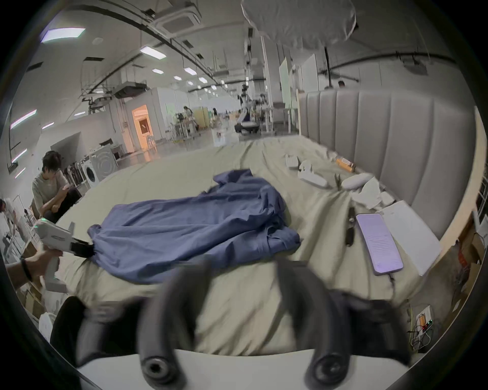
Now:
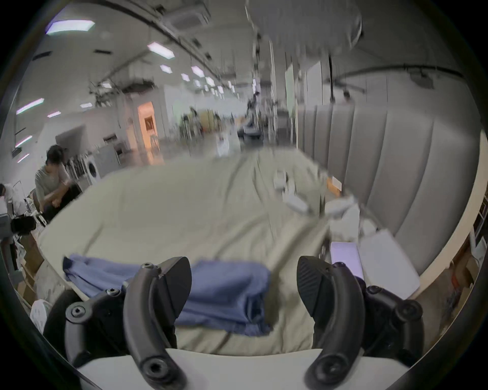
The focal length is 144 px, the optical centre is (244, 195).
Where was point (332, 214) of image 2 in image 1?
[350, 188]
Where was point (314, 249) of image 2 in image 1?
[343, 217]
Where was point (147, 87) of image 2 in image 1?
[140, 90]
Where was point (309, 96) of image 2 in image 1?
[305, 87]
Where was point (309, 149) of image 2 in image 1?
[314, 134]
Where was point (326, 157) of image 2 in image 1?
[333, 140]
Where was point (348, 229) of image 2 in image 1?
[369, 200]
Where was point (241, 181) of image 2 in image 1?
[252, 165]
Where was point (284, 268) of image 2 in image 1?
[319, 240]
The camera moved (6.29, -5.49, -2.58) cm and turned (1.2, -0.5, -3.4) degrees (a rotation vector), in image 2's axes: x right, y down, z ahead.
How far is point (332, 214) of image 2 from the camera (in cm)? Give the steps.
Match in image 1: (350, 188)
Lens distortion: too large to triangulate
Depth ≈ 40.7 cm
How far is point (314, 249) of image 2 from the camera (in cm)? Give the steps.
Match in image 1: (343, 217)
Lens distortion: too large to triangulate
Depth ≈ 31.6 cm
